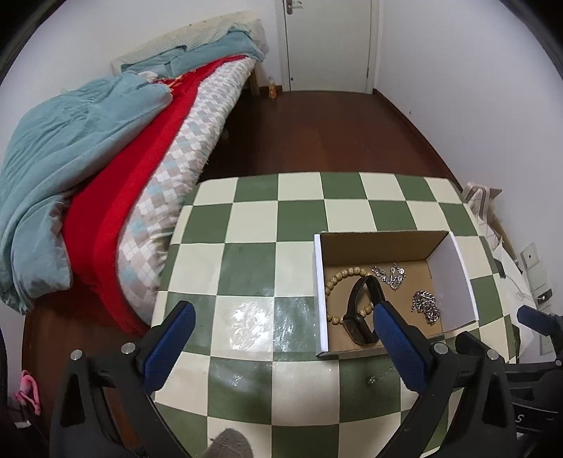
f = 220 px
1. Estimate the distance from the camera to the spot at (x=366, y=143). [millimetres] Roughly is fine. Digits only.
1203
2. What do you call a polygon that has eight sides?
A polygon with eight sides is called an octagon.
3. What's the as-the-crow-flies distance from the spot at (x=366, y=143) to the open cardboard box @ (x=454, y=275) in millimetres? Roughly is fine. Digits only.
1233
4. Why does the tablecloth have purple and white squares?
The squares on the tablecloth are actually green and white, not purple and white.
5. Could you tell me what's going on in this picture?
Black robot arms reach toward a checkered table holding an open box of jewelry-like items, with a bed and a door in the room behind.
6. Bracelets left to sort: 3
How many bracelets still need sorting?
3 bracelets
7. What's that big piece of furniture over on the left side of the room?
A bed
